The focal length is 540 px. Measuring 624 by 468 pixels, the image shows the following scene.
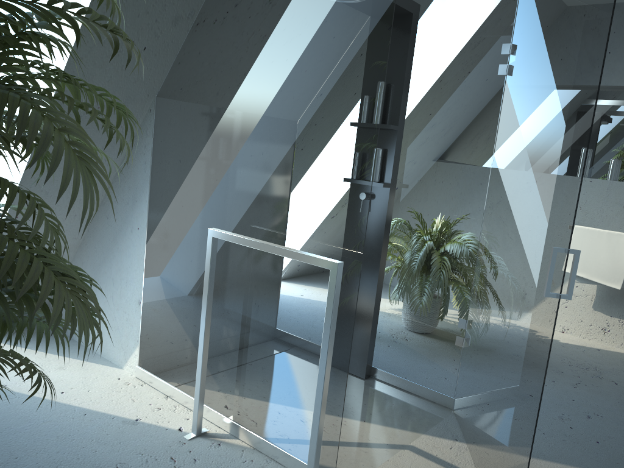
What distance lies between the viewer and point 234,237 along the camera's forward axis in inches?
78.8

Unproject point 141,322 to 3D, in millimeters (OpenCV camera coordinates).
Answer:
(-829, 431, 2630)

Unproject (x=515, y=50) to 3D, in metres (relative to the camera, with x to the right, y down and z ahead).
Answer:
(0.89, -0.80, 2.36)

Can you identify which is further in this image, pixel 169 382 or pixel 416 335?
pixel 416 335

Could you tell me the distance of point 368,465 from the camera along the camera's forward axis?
2.14 meters

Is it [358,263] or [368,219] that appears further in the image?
[368,219]

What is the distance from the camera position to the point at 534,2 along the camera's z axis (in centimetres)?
218

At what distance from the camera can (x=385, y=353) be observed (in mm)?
2943

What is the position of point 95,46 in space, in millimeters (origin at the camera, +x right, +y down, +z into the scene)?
(-845, -733, 2108)

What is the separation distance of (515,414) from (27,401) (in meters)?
1.98

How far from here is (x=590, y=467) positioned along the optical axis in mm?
2314

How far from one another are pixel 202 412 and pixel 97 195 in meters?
1.52

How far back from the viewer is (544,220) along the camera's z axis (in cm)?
178

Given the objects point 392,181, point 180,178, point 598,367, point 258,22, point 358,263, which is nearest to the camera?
point 358,263

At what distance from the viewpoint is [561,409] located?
2861 millimetres

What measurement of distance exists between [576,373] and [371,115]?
8.41 ft

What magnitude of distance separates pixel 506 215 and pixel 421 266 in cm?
67

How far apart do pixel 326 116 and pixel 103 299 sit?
1.68 m

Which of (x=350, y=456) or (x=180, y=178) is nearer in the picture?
(x=350, y=456)

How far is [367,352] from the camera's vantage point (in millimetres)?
2942

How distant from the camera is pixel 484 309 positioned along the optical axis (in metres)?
2.36

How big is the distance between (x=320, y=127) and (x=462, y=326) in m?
1.34

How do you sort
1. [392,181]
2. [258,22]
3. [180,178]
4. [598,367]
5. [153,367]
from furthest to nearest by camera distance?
[598,367], [392,181], [153,367], [180,178], [258,22]
